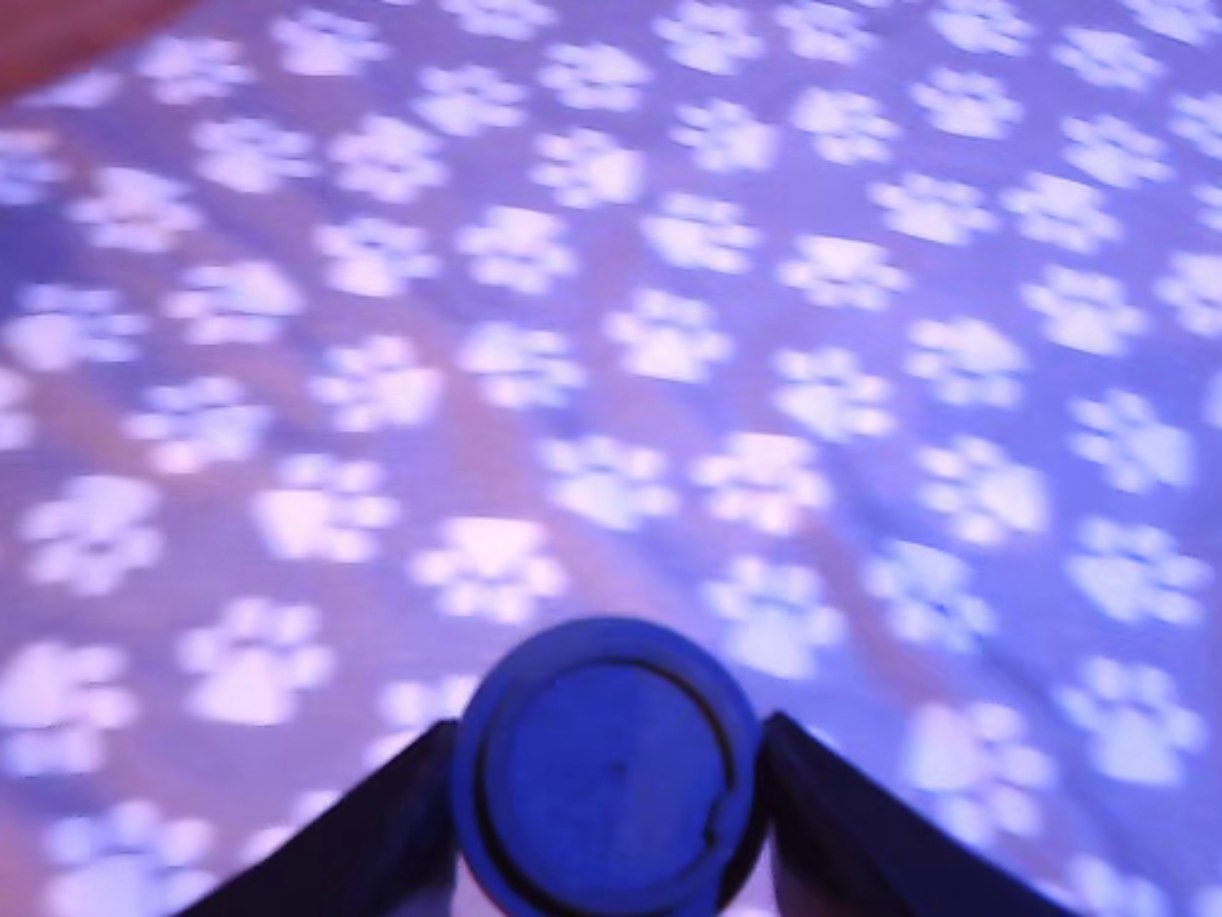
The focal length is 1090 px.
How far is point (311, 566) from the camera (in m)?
0.27
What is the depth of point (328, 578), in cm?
27.0
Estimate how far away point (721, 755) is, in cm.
12.1
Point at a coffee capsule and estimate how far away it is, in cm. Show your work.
Position in the image: (607, 784)
Opposite edges: (452, 786), (755, 786)
Span in the image = 755 - 452 = 303 px
Actual span: about 3.3 cm
Distance from the camera = focal length * actual span / span in the image = 1090 * 3.3 / 303 = 11.9 cm
